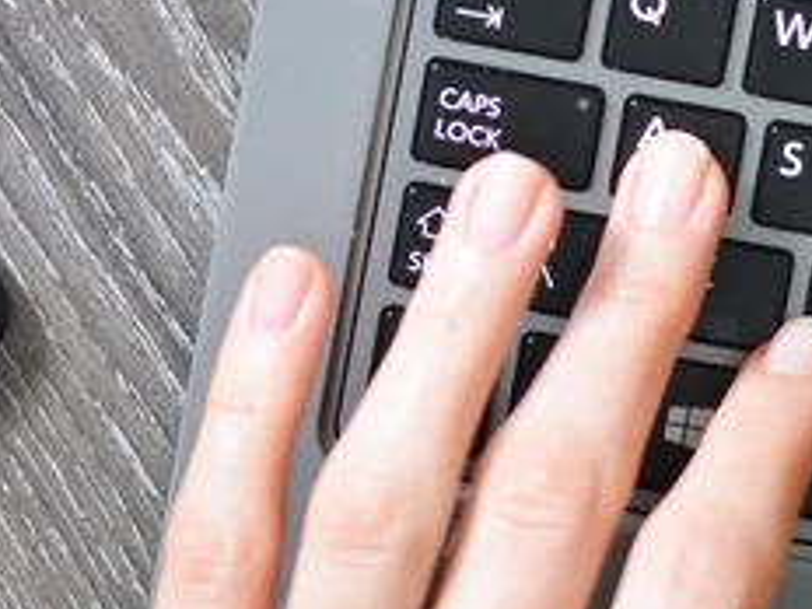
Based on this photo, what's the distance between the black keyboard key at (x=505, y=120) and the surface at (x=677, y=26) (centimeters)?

about 2.7 cm

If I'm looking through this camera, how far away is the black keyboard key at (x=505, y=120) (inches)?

about 17.5 in

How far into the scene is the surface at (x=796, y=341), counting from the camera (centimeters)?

about 44.2 cm

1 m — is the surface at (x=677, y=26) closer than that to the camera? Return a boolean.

true

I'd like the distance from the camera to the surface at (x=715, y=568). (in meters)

about 0.440 m

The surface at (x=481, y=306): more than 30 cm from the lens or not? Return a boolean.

true

